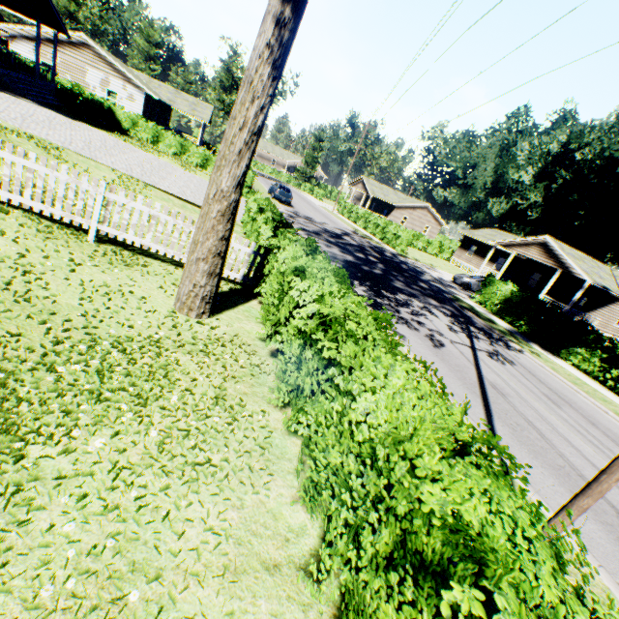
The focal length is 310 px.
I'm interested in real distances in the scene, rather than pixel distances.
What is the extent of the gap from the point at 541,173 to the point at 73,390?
64340mm

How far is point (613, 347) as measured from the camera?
48.8 feet

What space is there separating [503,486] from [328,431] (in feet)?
5.65

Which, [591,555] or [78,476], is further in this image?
[591,555]

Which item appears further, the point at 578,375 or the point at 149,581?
the point at 578,375

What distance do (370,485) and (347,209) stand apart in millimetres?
46051

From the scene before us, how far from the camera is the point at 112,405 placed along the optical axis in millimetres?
4035

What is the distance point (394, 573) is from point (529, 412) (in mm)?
9003

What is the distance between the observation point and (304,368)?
473 cm

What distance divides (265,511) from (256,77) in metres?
6.34

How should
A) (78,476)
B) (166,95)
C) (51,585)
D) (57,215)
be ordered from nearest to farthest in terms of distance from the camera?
(51,585) < (78,476) < (57,215) < (166,95)

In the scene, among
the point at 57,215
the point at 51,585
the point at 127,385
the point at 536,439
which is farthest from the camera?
the point at 536,439

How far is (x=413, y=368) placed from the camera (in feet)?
13.2

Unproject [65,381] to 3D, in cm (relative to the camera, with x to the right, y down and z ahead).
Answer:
(-318, 94, 404)

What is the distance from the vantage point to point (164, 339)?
562cm

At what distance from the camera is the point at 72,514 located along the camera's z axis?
2895mm

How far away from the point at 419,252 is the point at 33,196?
133ft

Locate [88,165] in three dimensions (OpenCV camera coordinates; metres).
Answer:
(-8.95, -5.82, 12.53)

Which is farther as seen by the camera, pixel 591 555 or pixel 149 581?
pixel 591 555

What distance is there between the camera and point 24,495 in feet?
9.37

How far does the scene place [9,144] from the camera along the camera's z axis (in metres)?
6.32

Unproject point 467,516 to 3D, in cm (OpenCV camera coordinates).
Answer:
(102, 133, 199)

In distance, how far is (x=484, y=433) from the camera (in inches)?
121
